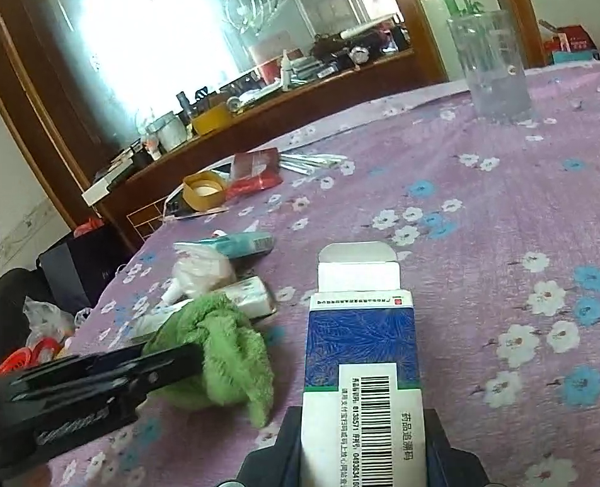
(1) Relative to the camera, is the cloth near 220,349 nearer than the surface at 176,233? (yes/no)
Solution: yes
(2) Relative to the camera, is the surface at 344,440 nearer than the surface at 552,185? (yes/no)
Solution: yes
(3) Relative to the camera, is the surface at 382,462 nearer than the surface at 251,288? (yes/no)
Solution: yes
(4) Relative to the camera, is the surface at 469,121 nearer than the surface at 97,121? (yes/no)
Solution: yes
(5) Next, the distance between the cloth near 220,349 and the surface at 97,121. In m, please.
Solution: about 1.543m
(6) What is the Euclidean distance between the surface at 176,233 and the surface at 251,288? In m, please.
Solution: about 0.373m
